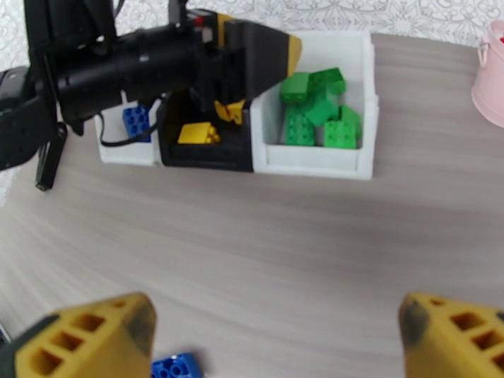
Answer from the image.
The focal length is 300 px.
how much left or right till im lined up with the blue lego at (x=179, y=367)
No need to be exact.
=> left by 4 inches
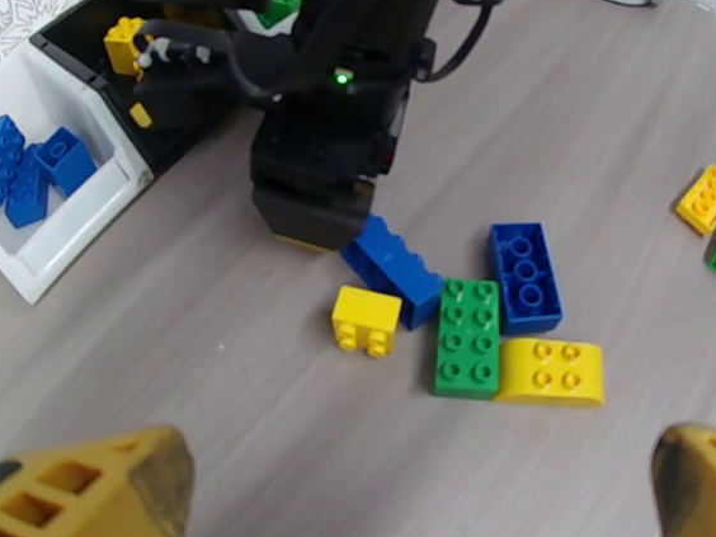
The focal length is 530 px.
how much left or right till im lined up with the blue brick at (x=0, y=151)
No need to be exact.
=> left by 12 inches
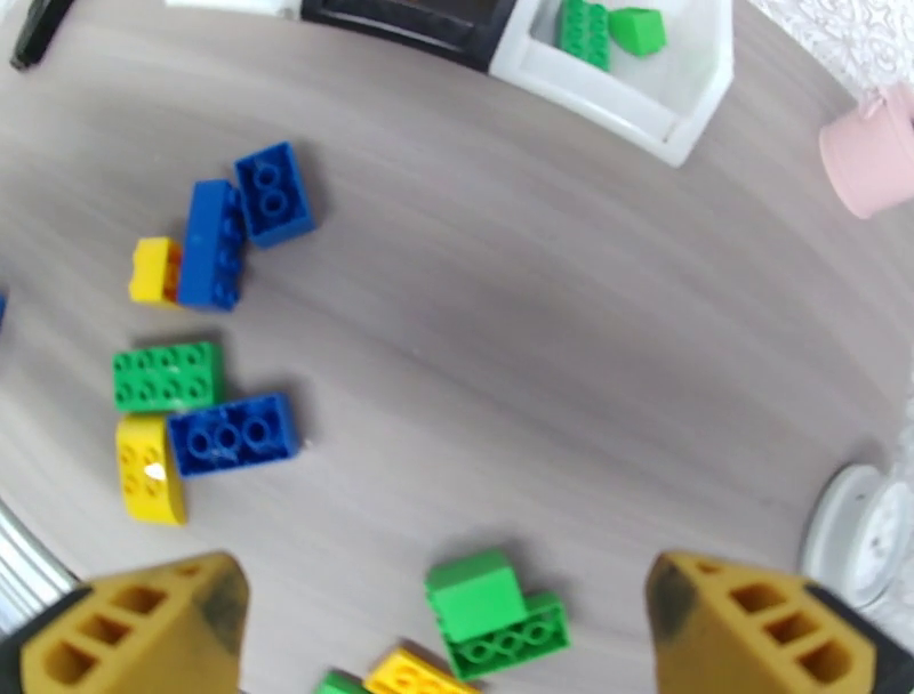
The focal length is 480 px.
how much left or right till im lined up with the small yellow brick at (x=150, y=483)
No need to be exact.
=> left by 6 inches
